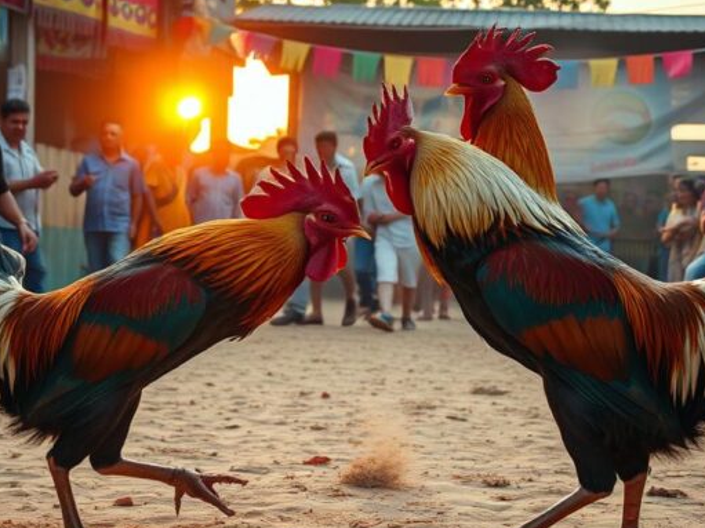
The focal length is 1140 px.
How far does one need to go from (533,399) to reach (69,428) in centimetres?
452

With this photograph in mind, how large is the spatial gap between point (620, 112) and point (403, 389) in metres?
13.2

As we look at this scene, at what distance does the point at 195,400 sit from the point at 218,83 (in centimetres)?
1486

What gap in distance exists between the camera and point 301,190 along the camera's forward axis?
3.86 metres

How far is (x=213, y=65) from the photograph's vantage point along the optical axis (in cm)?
2052

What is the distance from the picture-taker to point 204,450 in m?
5.44

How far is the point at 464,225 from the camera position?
3374 mm

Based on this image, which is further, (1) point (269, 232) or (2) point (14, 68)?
(2) point (14, 68)

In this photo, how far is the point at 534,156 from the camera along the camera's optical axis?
3.91m

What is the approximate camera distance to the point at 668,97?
65.2 ft

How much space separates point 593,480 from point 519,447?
2.43 m

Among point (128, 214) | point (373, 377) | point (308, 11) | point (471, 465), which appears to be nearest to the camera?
point (471, 465)

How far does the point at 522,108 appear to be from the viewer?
13.1 ft

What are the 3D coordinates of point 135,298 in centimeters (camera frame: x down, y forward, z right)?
(11, 350, -66)

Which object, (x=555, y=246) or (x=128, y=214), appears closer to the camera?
(x=555, y=246)

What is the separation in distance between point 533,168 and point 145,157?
1131cm

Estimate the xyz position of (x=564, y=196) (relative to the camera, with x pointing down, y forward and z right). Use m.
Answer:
(-1.21, 20.46, 3.81)

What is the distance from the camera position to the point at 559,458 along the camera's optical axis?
5.41m

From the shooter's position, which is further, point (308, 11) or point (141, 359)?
point (308, 11)

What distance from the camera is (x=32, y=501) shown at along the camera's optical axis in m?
4.33

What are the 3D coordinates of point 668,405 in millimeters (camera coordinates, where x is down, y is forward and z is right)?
(412, 3325, 917)

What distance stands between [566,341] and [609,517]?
1.35m

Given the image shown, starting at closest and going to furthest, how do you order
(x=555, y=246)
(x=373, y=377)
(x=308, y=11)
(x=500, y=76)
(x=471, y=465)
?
(x=555, y=246) → (x=500, y=76) → (x=471, y=465) → (x=373, y=377) → (x=308, y=11)
